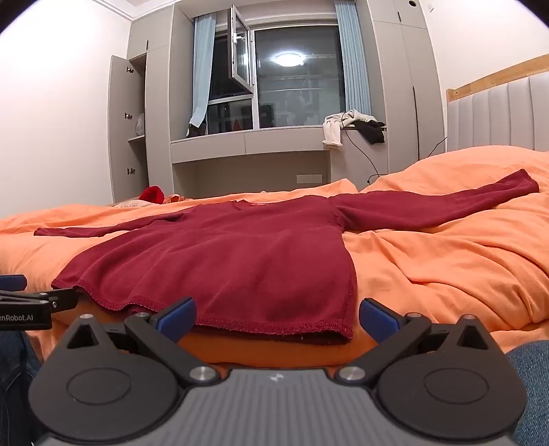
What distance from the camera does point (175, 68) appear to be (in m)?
1.931

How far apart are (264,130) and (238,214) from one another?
5.315 ft

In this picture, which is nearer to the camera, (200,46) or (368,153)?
(368,153)

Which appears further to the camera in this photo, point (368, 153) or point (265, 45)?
point (265, 45)

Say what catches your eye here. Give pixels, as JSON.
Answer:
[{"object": "padded headboard", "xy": [498, 113]}]

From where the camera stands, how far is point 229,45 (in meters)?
1.806

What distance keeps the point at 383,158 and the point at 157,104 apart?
2.059 meters

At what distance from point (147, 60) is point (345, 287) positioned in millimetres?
2748

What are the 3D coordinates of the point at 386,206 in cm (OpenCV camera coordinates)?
(21.2, -6.1, 46.8)

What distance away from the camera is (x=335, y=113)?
2631 mm

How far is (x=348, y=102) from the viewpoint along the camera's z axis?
7.166ft

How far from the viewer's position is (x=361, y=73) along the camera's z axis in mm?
2072

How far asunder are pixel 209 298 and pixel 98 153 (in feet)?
7.592

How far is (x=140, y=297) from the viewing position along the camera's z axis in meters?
0.203

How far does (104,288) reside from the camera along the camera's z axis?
226 mm

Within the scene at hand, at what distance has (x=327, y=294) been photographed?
203 millimetres

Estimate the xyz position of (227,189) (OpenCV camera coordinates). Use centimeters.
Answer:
(-53.9, -50.6, 262.5)

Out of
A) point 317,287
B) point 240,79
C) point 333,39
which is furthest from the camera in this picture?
point 333,39
